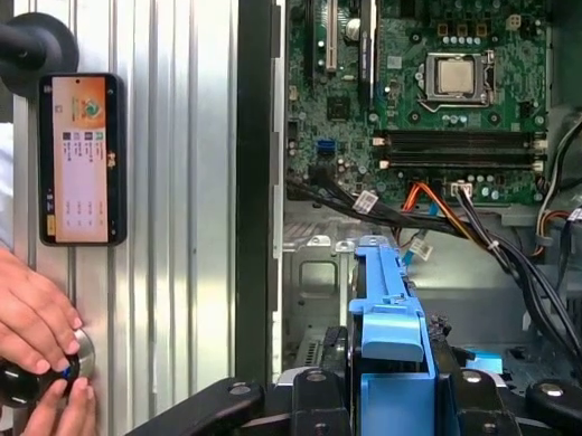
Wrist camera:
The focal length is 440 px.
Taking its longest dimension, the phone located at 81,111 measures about 16 centimeters.
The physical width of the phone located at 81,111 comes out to 8 centimeters.
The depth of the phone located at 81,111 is 42 centimeters.
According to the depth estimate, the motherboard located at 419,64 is 42 centimeters from the camera.
